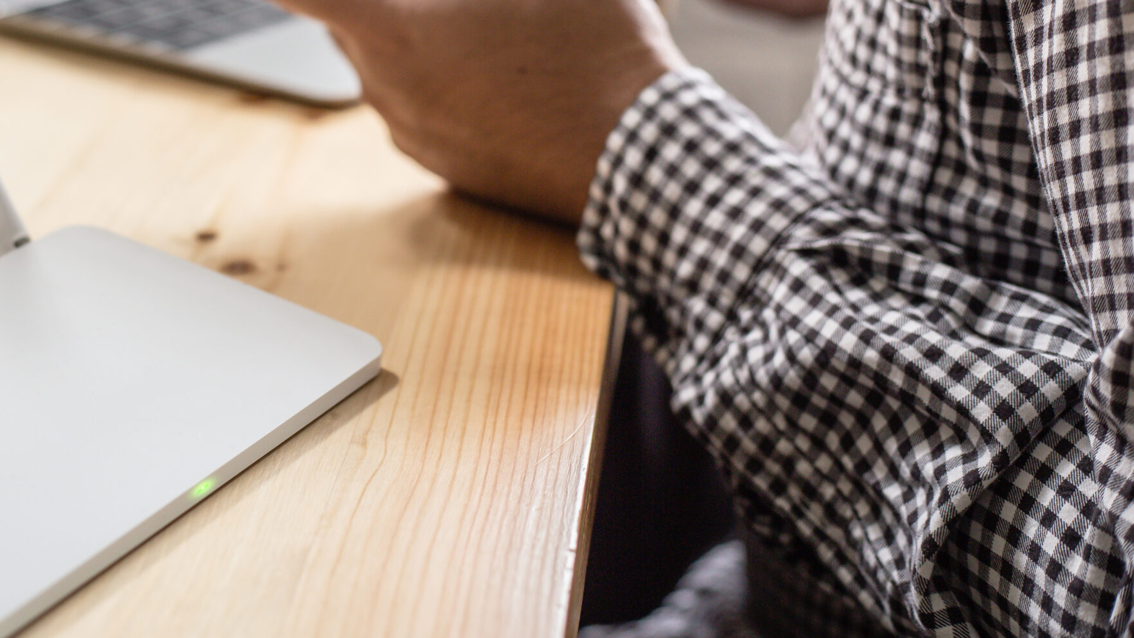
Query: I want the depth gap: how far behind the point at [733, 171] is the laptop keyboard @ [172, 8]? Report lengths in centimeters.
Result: 20.4
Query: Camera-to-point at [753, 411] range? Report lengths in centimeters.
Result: 58.8
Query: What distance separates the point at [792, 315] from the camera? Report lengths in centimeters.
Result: 58.3
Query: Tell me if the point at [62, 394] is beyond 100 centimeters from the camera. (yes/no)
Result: no
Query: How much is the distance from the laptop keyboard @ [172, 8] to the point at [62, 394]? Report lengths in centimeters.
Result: 31.4
